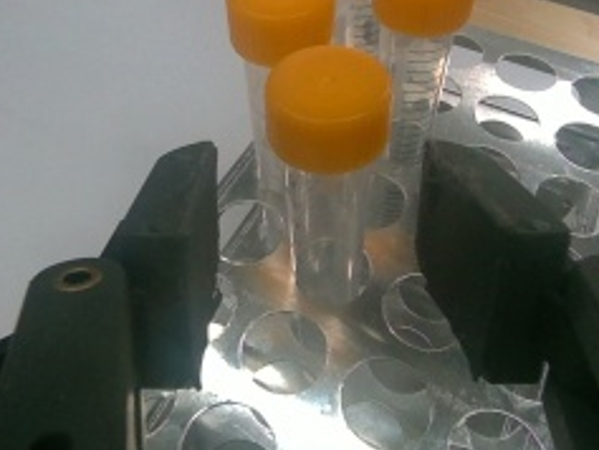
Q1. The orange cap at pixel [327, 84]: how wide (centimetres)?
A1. Approximately 1.9 centimetres

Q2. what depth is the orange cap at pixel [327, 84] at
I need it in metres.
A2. Approximately 0.087 metres

